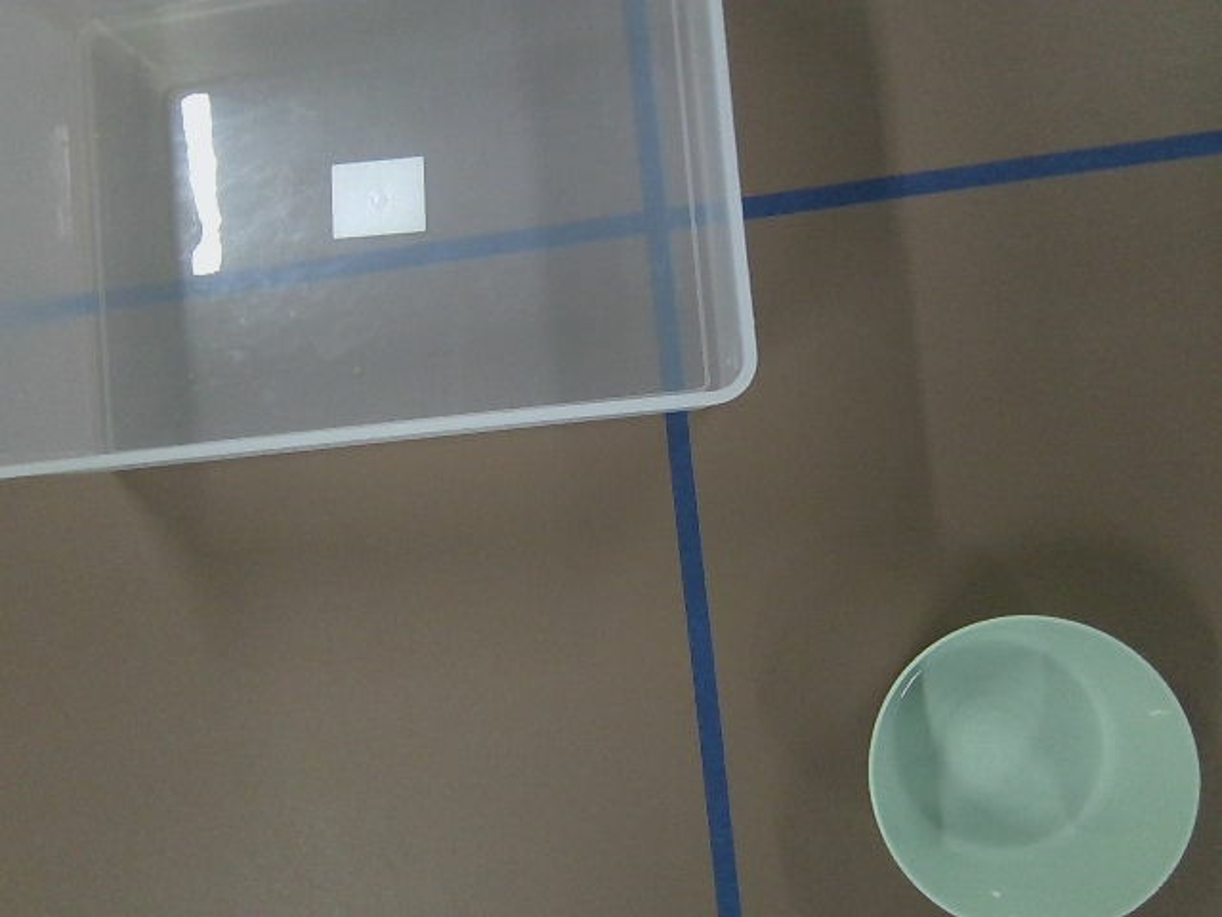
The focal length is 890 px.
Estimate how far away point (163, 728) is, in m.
0.414
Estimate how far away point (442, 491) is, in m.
0.402
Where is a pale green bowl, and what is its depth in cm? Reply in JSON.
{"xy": [1037, 768], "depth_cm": 36.8}
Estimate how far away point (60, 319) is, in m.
0.417
